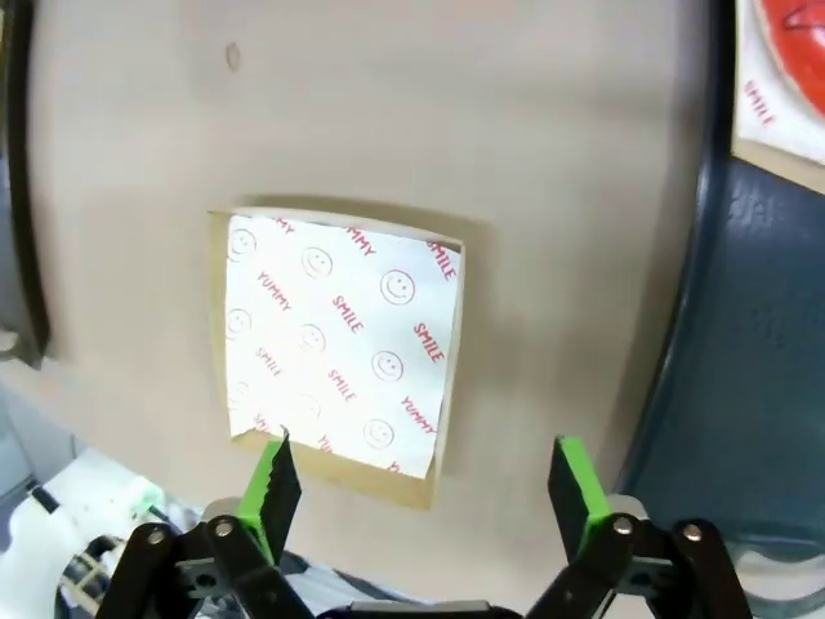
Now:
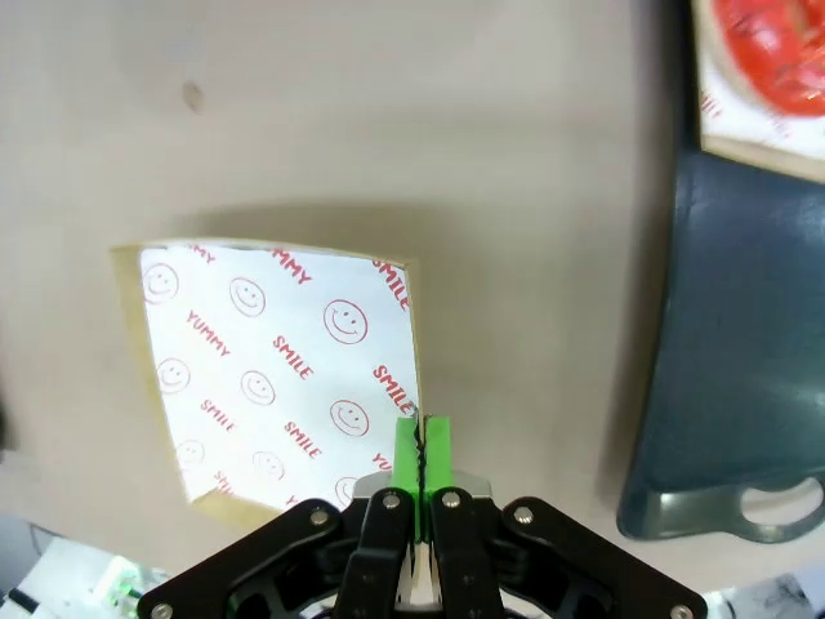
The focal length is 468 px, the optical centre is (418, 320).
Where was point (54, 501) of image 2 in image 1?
[87, 411]
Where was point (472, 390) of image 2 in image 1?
[462, 379]
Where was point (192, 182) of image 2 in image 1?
[226, 137]
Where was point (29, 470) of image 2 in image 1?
[68, 379]
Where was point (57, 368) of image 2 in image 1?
[102, 291]
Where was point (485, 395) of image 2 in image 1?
[475, 387]
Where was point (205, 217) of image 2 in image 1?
[234, 171]
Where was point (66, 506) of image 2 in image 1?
[96, 417]
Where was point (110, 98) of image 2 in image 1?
[164, 53]
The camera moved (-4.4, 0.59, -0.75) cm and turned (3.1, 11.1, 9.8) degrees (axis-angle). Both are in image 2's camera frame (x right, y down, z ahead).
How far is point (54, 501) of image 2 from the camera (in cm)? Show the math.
Match in image 1: (87, 411)
Lens distortion: too large to triangulate
Depth by eye ≈ 31.6 cm
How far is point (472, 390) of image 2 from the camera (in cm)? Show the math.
Match in image 1: (462, 379)
Lens distortion: small
Without the rotation = (462, 379) rotated by (-3.1, -11.1, -9.8) degrees = (383, 404)
Shift in x = 383 - 472 = -89 px
Pixels from centre = 383 - 418 = -35 px
Depth = (focal length × move right - pixels from centre × move ahead) / shift = (468 × (-4.4) - (-35) × (-0.75)) / (-89) = (-2059.2 - 26.25) / (-89) = -2085.45 / (-89) = 23.4 cm
